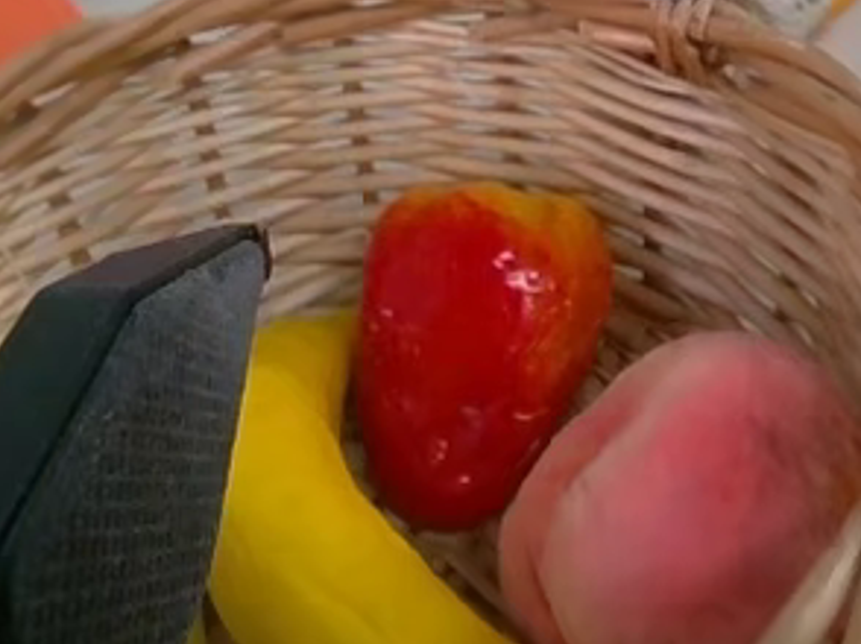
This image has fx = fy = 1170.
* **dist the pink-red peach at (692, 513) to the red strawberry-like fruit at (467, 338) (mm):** 68
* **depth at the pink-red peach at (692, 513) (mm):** 171
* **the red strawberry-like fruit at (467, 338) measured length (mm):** 68
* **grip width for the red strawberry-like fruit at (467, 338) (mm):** 47
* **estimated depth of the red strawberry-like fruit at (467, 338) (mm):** 224
